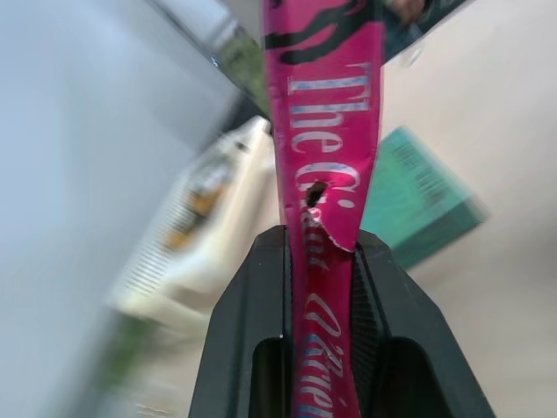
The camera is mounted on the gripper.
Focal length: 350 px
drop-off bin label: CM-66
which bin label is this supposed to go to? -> It goes to the bin labelled CM-66.
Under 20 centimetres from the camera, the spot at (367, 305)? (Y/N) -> Y
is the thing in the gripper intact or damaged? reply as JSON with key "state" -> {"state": "damaged"}
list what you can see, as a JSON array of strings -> ["dark gripper fingers", "pink strip with lettering", "teal box", "pale container", "light surface"]
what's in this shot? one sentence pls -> A dark gripper is holding a torn pink strip with white lettering, with a teal box and a pale container blurred on a light surface behind it.
